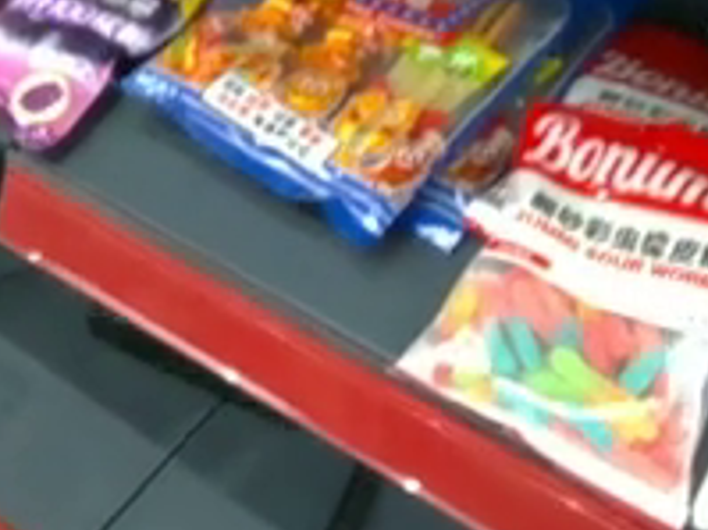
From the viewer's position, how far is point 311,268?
548 millimetres

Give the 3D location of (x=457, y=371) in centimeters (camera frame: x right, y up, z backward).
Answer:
(4.3, -4.4, -50.4)

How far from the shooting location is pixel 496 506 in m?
0.507

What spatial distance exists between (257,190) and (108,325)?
0.477m

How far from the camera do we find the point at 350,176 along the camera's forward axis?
0.541m

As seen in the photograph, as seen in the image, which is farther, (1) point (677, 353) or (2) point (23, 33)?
(2) point (23, 33)

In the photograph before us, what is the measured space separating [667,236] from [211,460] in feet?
1.776

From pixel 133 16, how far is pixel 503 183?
0.231 metres

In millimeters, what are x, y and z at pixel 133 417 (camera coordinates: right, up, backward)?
(-182, -125, -986)

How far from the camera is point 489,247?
0.522 metres

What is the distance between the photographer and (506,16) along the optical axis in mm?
619

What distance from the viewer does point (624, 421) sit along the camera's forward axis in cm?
48.5

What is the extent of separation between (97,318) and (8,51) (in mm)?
438

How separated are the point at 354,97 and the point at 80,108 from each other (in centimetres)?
14.3

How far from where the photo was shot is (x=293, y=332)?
53.2 cm

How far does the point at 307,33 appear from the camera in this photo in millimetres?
605

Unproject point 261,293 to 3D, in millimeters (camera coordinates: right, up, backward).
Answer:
(-42, -12, -542)

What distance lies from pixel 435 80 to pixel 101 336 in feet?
1.751

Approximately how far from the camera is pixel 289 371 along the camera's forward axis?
0.539 m
